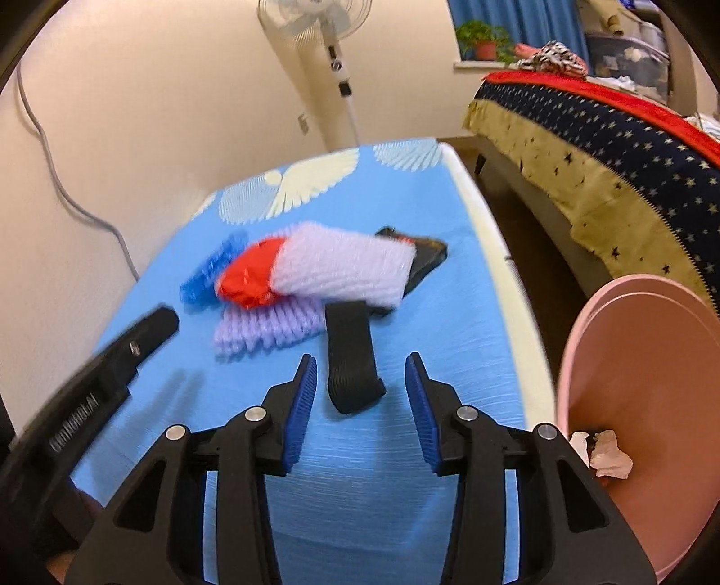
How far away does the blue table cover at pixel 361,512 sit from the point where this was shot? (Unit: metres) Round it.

approximately 0.10 metres

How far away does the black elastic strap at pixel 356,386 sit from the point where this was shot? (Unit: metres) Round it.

approximately 0.13 metres

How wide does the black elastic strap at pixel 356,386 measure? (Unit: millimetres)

approximately 24 millimetres

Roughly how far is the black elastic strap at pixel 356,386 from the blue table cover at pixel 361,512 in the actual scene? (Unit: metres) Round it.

approximately 0.06 metres

